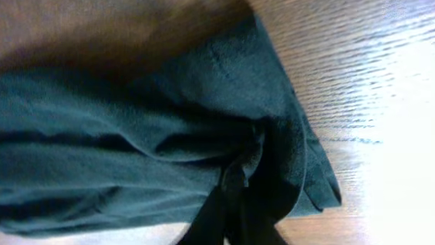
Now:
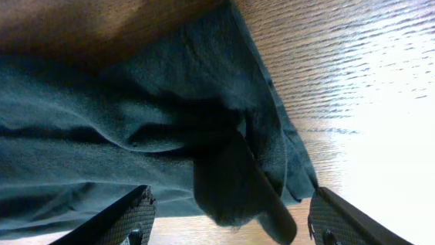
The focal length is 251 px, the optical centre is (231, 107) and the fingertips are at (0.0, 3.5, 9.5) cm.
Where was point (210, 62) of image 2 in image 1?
[235, 74]
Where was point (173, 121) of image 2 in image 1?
[198, 132]
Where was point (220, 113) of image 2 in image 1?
[243, 124]
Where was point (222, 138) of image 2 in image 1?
[245, 148]
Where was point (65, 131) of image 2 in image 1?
[95, 138]
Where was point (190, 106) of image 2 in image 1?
[215, 117]
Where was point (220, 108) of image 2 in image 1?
[244, 119]
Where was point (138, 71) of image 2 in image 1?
[165, 82]
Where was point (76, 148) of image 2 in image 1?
[106, 156]
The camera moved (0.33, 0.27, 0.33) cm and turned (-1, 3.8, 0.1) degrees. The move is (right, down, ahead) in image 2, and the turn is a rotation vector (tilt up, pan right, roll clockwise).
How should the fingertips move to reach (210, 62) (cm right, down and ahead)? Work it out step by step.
Same point in image 1: (235, 74)
Lens distortion: small
Corrected for the turn = (235, 74) rotated by (1, -3.8, -0.1) degrees = (218, 69)
Shift in x = 218 - 210 = 8 px, too small to triangulate
Estimated depth: about 12.2 cm
Right of the camera = (x - centre x) * depth / focal length = (210 - 231) * 12.2 / 251 = -1.0 cm
Down from the camera = (y - centre y) * depth / focal length = (62 - 107) * 12.2 / 251 = -2.2 cm
Offset = (right, down, depth) - fingertips = (-1.0, -2.2, 12.2) - (0.0, 3.5, 9.5) = (-1.0, -5.7, 2.7) cm
Is that point where the fingertips would close? no
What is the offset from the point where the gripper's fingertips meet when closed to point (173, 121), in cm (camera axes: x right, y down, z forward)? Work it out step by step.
Same point in image 1: (198, 132)
Lens distortion: small
Corrected for the turn = (198, 132) rotated by (1, -3.8, -0.1) degrees = (181, 128)
Shift in x = 181 - 173 = 8 px, too small to triangulate
Estimated depth: about 14.2 cm
Right of the camera = (x - centre x) * depth / focal length = (173 - 231) * 14.2 / 251 = -3.3 cm
Down from the camera = (y - centre y) * depth / focal length = (121 - 107) * 14.2 / 251 = 0.8 cm
Offset = (right, down, depth) - fingertips = (-3.3, 0.8, 14.2) - (0.0, 3.5, 9.5) = (-3.3, -2.7, 4.7) cm
Is that point where the fingertips would close? no
